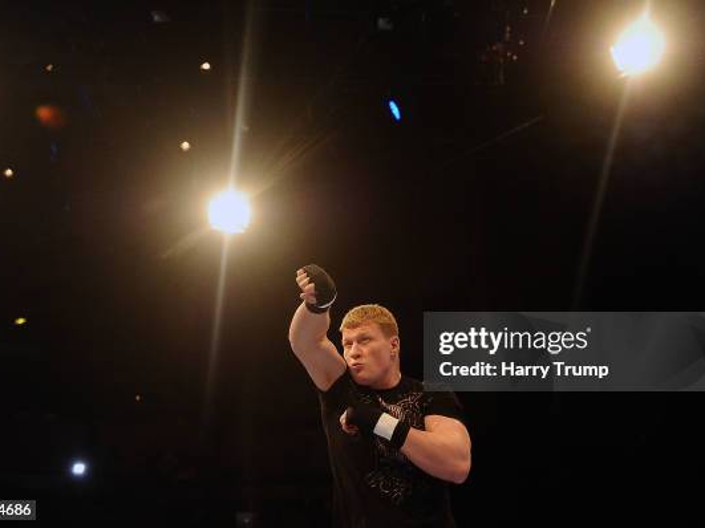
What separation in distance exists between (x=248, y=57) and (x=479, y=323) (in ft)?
13.3

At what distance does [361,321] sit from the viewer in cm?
310

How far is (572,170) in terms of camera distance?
6515 millimetres

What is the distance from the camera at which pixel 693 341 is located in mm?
6891

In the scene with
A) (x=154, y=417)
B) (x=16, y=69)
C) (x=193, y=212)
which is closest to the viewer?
(x=16, y=69)

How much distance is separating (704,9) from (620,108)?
103 cm

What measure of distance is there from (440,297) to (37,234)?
4598 millimetres

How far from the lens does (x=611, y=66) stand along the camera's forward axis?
5.22 meters

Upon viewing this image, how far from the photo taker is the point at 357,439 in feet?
9.26

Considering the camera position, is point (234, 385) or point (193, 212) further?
point (234, 385)

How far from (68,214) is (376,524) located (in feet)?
17.1

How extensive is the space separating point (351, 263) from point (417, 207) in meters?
1.07

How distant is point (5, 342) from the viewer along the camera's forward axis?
7.18 m

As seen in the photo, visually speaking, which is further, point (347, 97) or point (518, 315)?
point (518, 315)

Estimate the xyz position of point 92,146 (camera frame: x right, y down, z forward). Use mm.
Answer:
(-2583, -1166, 6203)

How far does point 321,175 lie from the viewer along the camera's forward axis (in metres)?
6.45

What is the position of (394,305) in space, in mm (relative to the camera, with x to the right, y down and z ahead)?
(527, 519, 7767)

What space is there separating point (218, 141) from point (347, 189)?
4.69ft

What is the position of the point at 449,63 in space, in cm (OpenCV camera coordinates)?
(85, -176, 548)

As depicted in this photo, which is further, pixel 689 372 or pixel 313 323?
pixel 689 372

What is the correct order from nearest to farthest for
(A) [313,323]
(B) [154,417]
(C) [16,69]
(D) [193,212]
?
(A) [313,323] → (C) [16,69] → (D) [193,212] → (B) [154,417]

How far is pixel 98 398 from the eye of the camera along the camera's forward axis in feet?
25.0

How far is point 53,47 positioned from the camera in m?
5.28
